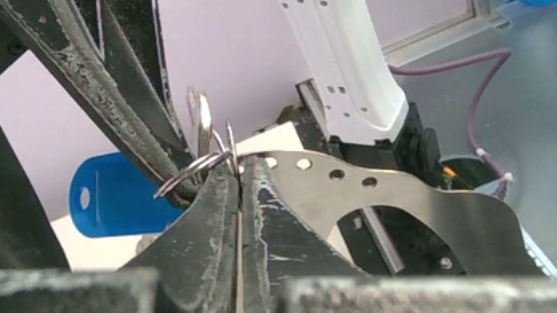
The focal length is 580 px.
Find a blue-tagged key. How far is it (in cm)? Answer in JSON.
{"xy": [116, 207], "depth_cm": 15.5}
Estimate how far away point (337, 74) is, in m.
0.471
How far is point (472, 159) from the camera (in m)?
0.637
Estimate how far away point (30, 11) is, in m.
0.113
